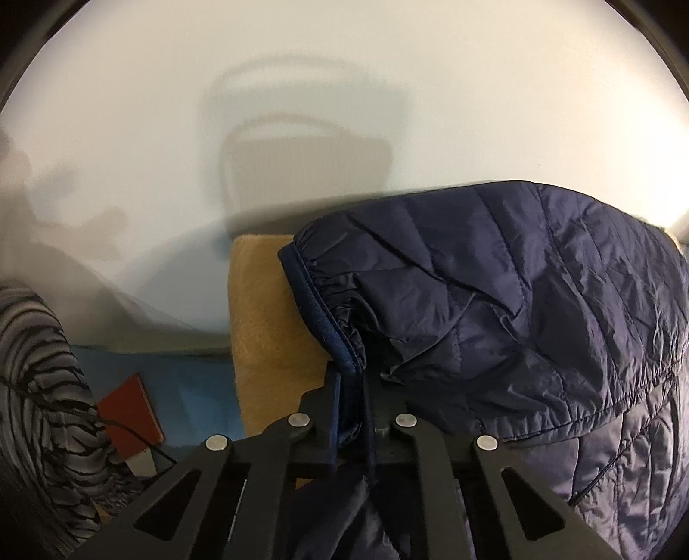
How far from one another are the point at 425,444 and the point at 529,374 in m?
0.081

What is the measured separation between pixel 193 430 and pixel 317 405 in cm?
48.1

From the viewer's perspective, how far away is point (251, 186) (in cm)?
14.4

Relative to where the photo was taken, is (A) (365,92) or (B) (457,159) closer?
(A) (365,92)

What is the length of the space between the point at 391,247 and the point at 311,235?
4.1 centimetres

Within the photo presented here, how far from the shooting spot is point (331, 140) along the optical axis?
0.403ft

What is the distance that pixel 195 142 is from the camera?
0.106 m

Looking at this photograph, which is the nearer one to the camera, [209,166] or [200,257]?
[209,166]

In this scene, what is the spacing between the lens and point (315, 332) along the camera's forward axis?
0.112m

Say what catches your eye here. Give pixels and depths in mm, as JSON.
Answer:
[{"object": "tan blanket-covered bed", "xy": [267, 310], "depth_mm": 128}]

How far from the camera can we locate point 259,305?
129mm

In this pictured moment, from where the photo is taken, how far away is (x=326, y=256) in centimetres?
12.7

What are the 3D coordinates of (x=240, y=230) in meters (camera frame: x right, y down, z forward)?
(-0.076, -0.045, 0.176)

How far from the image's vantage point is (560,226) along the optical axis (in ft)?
0.485

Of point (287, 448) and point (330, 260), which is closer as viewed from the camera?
point (287, 448)

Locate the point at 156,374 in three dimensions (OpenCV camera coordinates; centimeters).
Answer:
(-39.0, 16.8, 42.4)

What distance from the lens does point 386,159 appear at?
138 millimetres

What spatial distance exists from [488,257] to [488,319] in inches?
1.47
